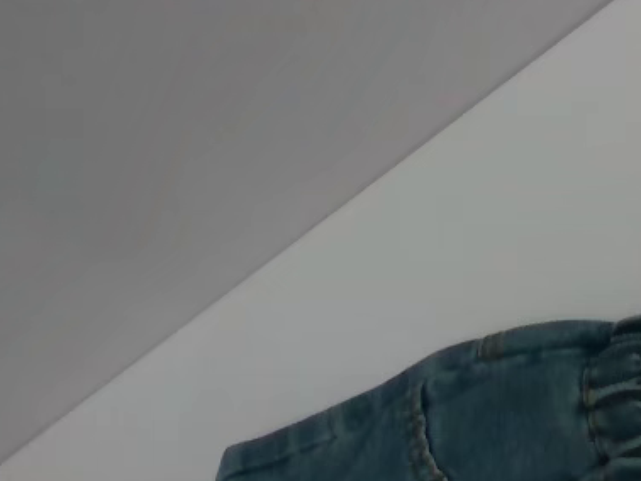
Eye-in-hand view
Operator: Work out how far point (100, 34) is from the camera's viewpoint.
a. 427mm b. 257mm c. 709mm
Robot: a. 427mm
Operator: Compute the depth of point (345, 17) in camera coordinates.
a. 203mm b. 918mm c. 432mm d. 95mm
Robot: c. 432mm
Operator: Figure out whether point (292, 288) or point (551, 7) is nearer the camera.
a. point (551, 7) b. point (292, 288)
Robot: a. point (551, 7)
